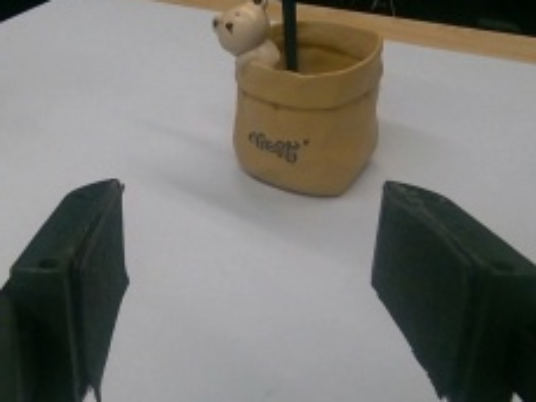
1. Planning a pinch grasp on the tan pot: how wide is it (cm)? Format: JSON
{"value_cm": 7.2}
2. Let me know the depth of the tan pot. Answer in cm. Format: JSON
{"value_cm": 25.8}
